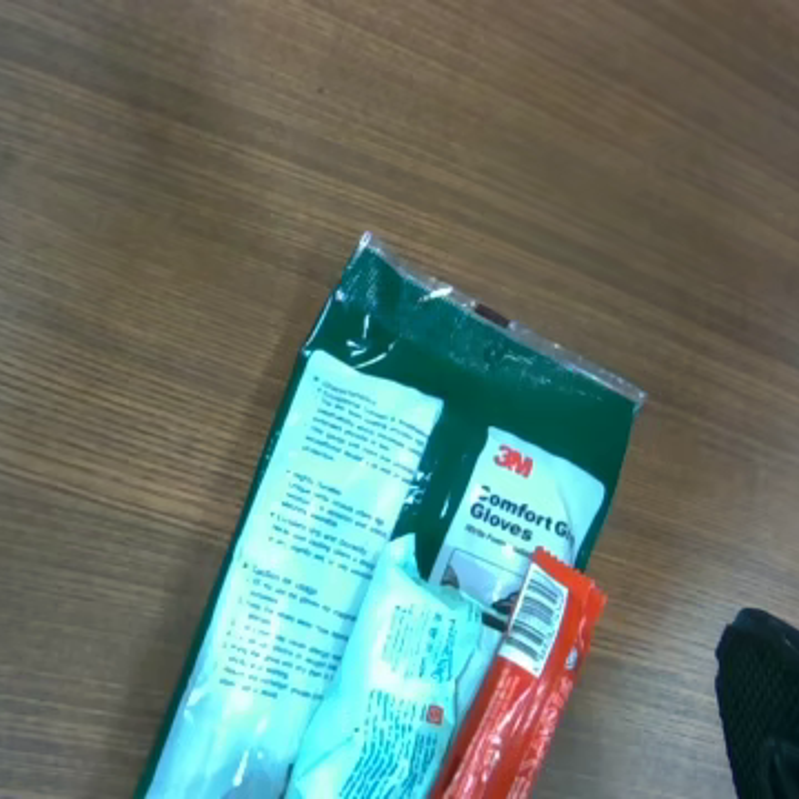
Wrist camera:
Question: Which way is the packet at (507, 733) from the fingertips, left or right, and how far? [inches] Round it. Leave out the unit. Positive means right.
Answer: +2

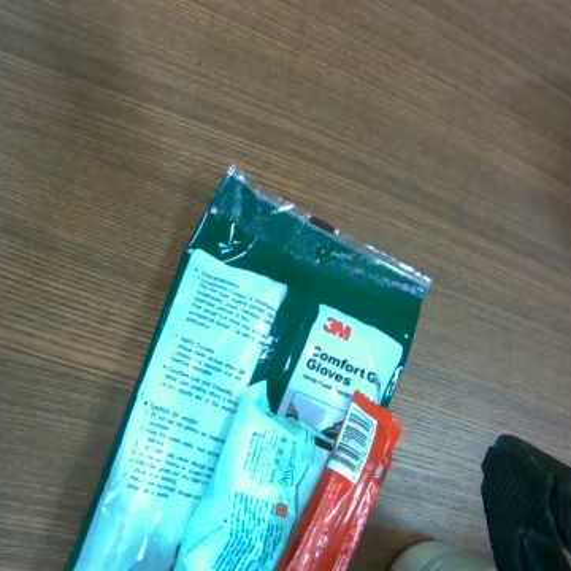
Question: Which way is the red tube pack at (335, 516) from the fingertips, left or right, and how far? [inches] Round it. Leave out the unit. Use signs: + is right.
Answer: +2

